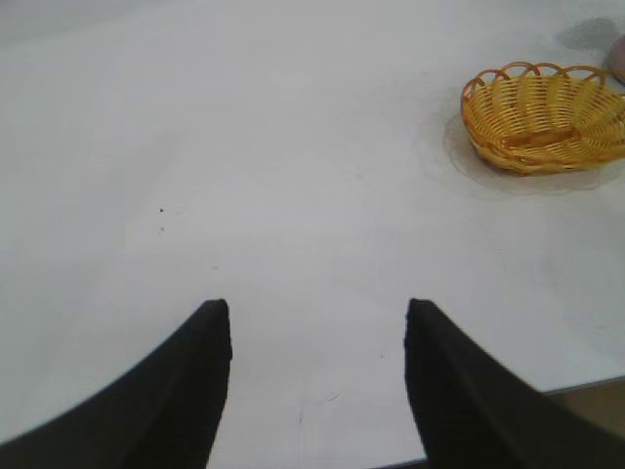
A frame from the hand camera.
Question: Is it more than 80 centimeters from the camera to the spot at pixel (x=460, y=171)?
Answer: Nope

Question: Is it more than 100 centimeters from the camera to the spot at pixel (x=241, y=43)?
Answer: Nope

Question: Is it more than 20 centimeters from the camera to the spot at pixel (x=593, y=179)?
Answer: Yep

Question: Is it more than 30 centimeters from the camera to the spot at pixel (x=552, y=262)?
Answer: Yep

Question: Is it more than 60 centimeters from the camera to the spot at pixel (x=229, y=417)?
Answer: Nope

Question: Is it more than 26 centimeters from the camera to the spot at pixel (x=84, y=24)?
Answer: Yep

